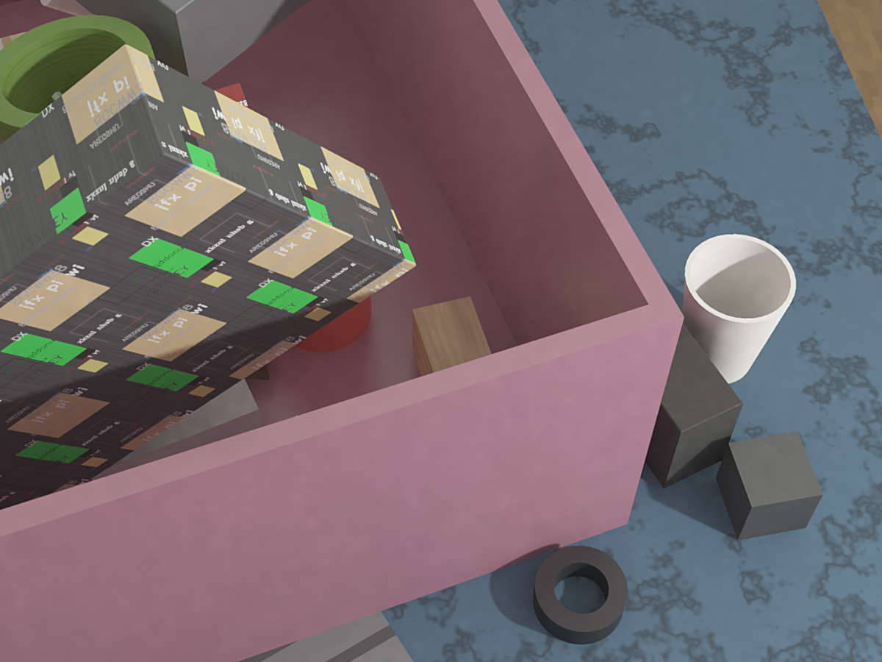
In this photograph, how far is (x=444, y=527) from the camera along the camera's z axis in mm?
747

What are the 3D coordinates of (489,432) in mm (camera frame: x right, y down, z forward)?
(24, 50, 678)

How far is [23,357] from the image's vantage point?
66.1cm

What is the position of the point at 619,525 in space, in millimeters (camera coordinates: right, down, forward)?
(109, 119, 837)

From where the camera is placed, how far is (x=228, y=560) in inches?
26.92

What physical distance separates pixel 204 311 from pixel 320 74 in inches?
16.06

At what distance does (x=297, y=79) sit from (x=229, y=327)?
0.384m

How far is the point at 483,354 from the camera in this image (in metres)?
0.850

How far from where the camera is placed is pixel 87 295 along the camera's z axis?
63.3 cm

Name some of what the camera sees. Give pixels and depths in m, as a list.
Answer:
- block [768,485]: 0.807 m
- box [162,262]: 0.632 m

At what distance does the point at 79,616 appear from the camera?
0.672 metres

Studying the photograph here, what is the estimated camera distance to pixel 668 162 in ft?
3.305

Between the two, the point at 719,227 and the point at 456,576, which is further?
the point at 719,227

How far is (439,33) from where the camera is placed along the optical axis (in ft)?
2.844

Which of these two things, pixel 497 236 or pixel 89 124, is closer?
pixel 89 124

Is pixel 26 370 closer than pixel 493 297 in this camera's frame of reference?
Yes

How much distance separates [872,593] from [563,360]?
0.297 metres

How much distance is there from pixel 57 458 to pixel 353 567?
181mm
